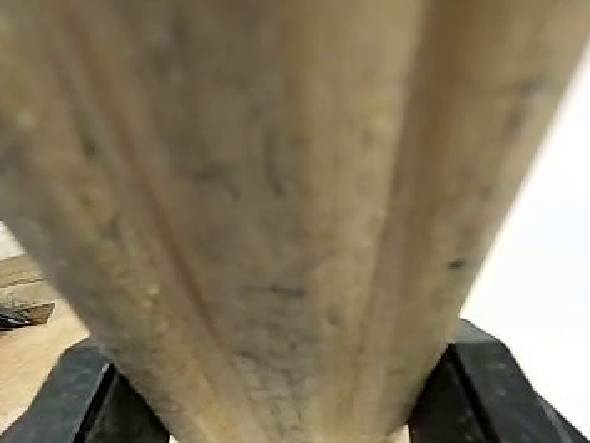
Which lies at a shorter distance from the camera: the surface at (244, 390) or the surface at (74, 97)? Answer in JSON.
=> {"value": "surface at (74, 97)"}
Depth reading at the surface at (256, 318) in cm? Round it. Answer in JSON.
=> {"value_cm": 5}
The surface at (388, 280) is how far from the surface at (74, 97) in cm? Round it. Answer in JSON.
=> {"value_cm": 3}
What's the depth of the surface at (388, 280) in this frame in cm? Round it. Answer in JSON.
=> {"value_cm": 5}
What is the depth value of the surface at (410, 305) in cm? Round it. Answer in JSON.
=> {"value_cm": 6}
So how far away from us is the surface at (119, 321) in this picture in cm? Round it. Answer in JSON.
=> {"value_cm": 5}
